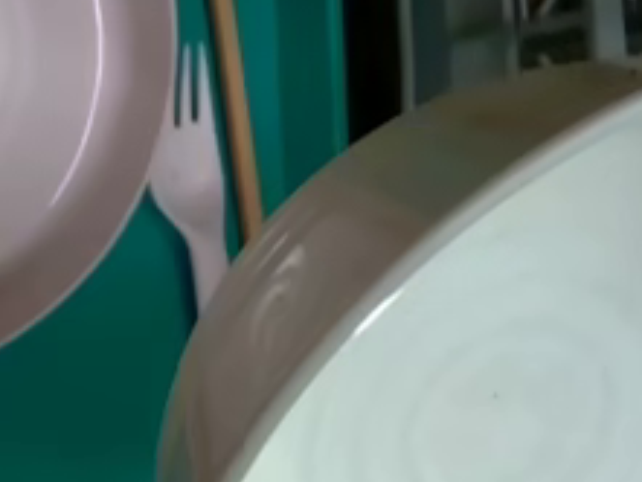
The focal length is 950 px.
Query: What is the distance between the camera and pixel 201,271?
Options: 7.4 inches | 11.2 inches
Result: 11.2 inches
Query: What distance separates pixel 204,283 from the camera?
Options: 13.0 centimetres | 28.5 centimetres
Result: 28.5 centimetres
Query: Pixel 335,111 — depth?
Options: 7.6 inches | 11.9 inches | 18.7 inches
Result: 11.9 inches
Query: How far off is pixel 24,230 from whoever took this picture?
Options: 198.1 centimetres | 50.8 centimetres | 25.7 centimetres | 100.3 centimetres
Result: 25.7 centimetres
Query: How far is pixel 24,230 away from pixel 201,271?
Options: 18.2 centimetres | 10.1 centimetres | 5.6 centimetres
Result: 5.6 centimetres
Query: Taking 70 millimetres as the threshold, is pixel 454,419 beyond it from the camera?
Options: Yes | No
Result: Yes
